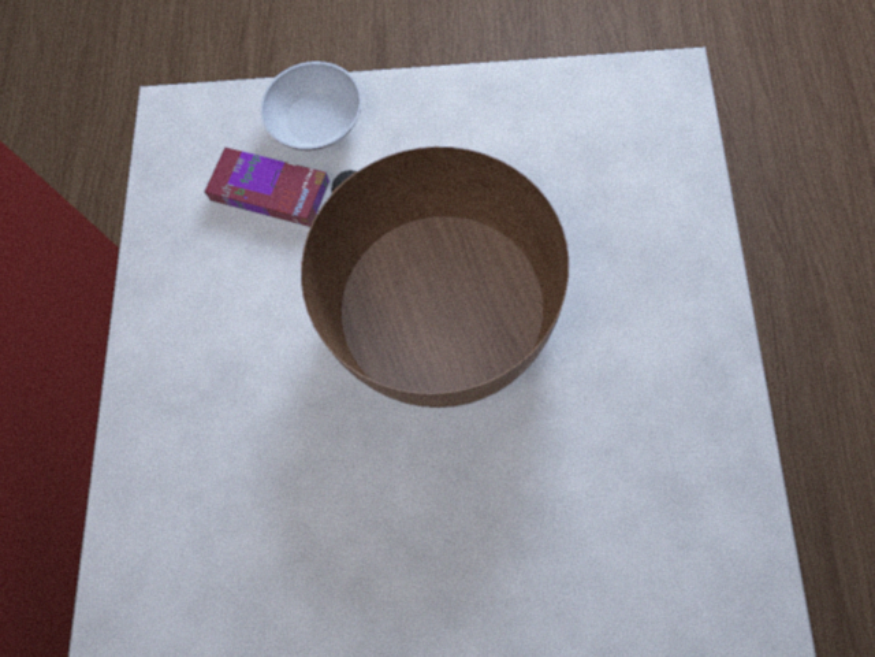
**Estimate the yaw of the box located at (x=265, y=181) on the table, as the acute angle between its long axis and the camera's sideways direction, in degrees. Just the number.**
18

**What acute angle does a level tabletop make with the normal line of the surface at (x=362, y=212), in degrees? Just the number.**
8

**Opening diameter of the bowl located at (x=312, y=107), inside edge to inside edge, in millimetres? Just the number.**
110

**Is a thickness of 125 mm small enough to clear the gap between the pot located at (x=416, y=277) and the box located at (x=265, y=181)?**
No

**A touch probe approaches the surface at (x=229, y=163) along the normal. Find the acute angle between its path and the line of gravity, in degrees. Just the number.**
0

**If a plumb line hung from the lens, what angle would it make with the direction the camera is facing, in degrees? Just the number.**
20

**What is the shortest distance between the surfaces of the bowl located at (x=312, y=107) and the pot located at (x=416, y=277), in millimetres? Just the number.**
103

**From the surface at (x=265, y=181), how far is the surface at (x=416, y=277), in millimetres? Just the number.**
201

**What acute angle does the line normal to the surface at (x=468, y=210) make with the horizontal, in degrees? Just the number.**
16

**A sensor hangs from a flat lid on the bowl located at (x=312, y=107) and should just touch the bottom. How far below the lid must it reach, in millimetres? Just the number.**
27

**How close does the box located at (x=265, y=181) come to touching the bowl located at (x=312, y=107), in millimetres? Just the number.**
16

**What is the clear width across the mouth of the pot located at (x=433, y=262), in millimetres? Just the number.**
241

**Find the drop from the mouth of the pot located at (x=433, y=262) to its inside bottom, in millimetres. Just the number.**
112

